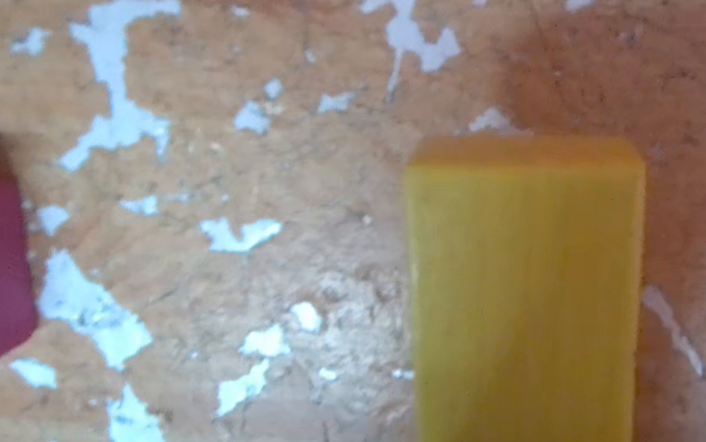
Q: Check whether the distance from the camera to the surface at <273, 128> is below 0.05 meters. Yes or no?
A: No.
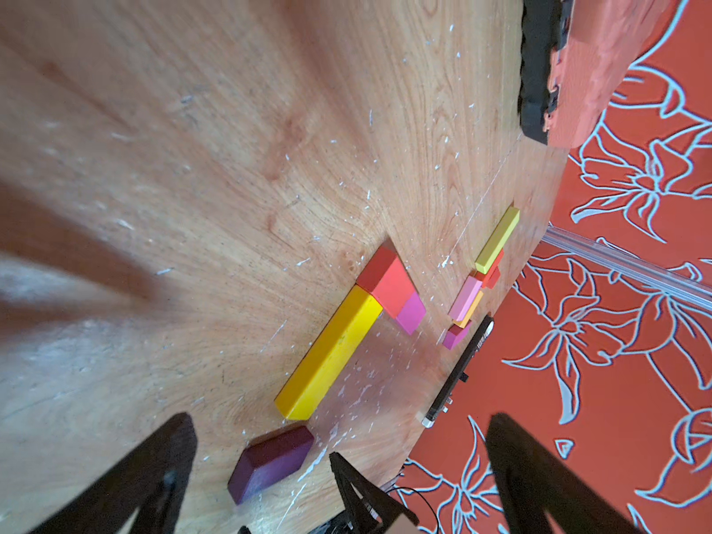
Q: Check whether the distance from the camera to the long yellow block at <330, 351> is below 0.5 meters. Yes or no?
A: Yes.
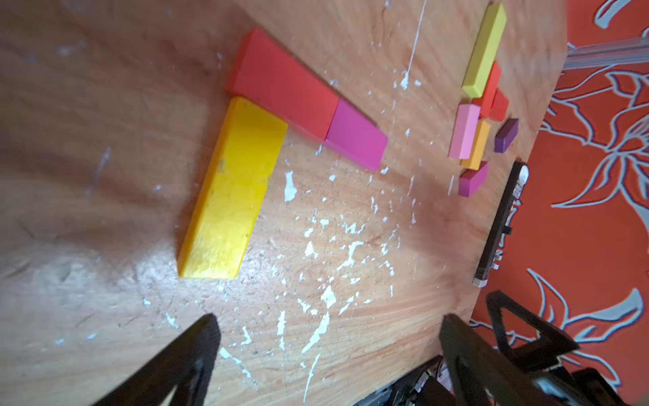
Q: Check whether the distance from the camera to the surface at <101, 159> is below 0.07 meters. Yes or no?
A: No.
